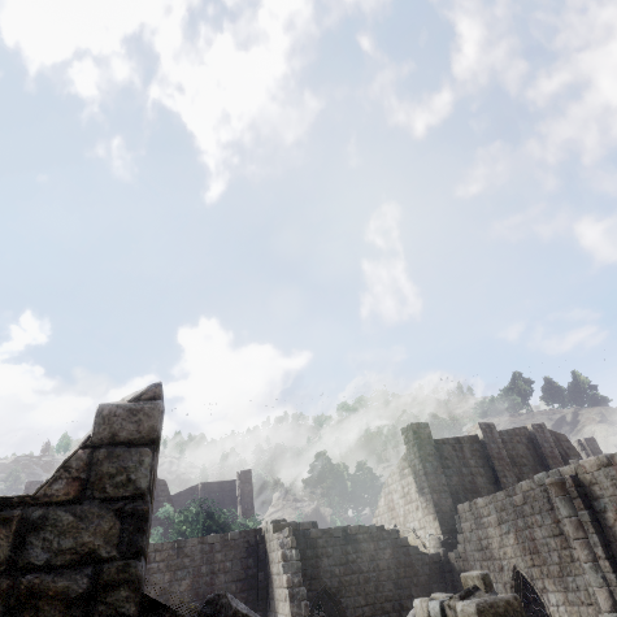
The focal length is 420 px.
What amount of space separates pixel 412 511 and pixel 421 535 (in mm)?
1384

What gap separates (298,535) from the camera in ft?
70.3

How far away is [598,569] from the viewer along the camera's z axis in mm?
14184

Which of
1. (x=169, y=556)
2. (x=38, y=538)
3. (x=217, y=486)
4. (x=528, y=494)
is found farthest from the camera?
(x=217, y=486)

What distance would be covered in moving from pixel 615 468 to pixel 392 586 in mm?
12632

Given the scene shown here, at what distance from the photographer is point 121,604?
267 cm

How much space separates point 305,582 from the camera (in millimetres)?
20390

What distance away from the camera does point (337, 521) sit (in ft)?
223

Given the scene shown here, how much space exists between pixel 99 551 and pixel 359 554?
22.2 m

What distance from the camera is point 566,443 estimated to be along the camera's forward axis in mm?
29499

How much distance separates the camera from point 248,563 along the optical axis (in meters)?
20.2

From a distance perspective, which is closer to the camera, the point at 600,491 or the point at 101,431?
the point at 101,431

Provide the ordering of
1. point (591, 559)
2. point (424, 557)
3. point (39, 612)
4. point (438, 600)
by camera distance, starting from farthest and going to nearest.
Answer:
point (424, 557)
point (591, 559)
point (438, 600)
point (39, 612)

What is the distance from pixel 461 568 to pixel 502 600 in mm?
18012

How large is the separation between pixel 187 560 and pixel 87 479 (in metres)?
20.1

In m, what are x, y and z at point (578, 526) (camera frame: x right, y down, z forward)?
(9.28, 7.57, 14.81)

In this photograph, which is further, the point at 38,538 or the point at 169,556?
the point at 169,556

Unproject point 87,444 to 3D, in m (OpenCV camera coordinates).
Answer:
(-1.62, 1.01, 3.08)

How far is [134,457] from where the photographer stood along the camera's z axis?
10.3 feet

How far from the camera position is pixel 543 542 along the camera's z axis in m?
16.7

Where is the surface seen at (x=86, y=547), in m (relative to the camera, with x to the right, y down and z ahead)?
(-1.44, 1.56, 2.76)

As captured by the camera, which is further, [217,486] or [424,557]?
[217,486]

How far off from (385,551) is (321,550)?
3.43 metres
